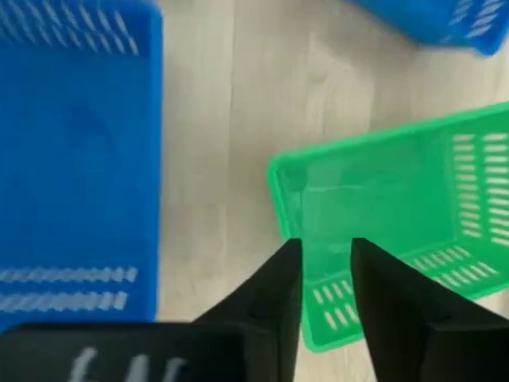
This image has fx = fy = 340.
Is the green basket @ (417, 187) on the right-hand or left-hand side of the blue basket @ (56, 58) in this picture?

Right

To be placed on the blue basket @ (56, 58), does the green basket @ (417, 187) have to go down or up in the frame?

Up

